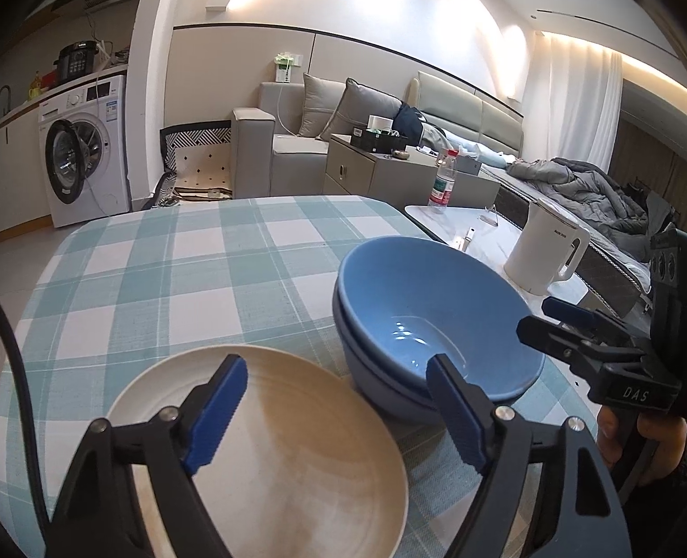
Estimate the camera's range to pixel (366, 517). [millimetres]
Depth: 127 mm.
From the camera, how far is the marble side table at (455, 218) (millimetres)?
Its depth is about 894 mm.
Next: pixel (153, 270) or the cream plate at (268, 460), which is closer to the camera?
It's the cream plate at (268, 460).
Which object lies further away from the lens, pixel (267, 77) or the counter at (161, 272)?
Pixel (267, 77), I'd say.
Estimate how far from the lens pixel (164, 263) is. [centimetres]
The depth is 30.8 cm.
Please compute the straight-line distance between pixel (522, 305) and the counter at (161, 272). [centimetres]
About 40.2 cm apart.
